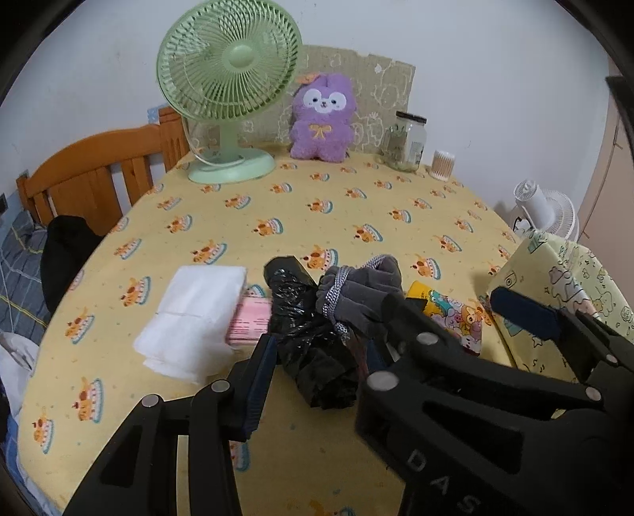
Query: Which one is more in the foreground, the surface at (x=191, y=297) or the surface at (x=403, y=235)?
Result: the surface at (x=191, y=297)
Query: The surface at (x=494, y=247) — depth?
Result: approximately 307 millimeters
Query: I'm wondering how far the surface at (x=191, y=297) is from the surface at (x=403, y=235).
Result: approximately 250 millimeters
Query: Work out how far the surface at (x=358, y=76) is from the camera's viewpoint.
Result: approximately 429 millimeters
Query: how far between the surface at (x=317, y=126) and the surface at (x=494, y=247)
Result: approximately 398 millimeters
